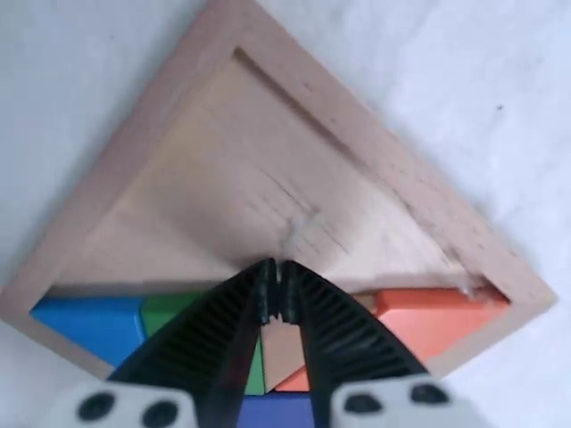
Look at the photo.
[request] Give the depth of the spot at pixel (131, 386) relative to the camera. (in centimeters)
[reply] 7.5 centimetres
[request] Roughly how far is the spot at pixel (129, 339) from the spot at pixel (191, 111) in the actual scene? (in centimeters)
[reply] 6.9 centimetres
[request] In terms of distance from the camera, does the spot at pixel (508, 50) exceed the spot at pixel (129, 339)?
[reply] No
[request] does the spot at pixel (397, 256) exceed 4.8 centimetres in distance from the camera
[reply] Yes
[request] Tell me how far into the scene the spot at pixel (6, 290) sits, measured from the camera. (in centimeters)
[reply] 11.6 centimetres
[request] Estimate depth: the spot at pixel (342, 344). (in centimeters)
[reply] 8.8 centimetres
[request] Give the depth of the spot at pixel (191, 111) relative to the camera. (in centimeters)
[reply] 9.6 centimetres
[request] What's the 3D distance the spot at pixel (397, 256) to the spot at pixel (131, 386)? (in centimeters)
[reply] 7.2 centimetres
